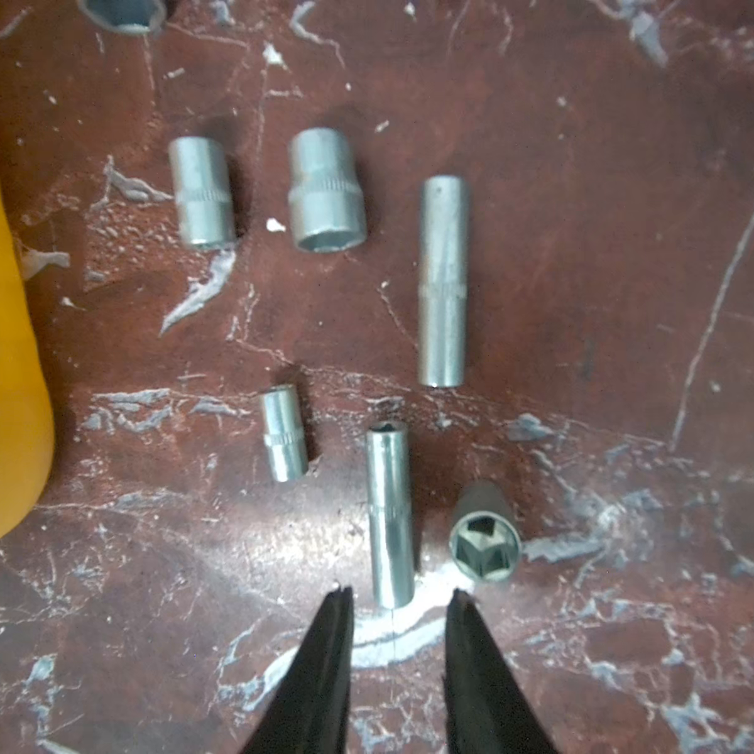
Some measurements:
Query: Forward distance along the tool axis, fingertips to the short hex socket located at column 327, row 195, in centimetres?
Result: 4.2
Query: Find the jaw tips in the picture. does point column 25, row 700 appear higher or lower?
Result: lower
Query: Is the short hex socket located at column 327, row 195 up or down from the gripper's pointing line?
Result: up
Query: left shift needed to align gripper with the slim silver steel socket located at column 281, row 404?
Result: yes
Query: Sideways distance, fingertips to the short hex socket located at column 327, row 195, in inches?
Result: 0.7 left
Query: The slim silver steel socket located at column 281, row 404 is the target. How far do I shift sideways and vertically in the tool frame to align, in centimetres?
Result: 3.2 left; 2.8 up
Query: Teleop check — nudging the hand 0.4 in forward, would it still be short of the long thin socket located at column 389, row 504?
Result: yes
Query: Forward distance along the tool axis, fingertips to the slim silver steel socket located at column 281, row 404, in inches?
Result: 1.5
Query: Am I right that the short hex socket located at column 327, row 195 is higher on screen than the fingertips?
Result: yes
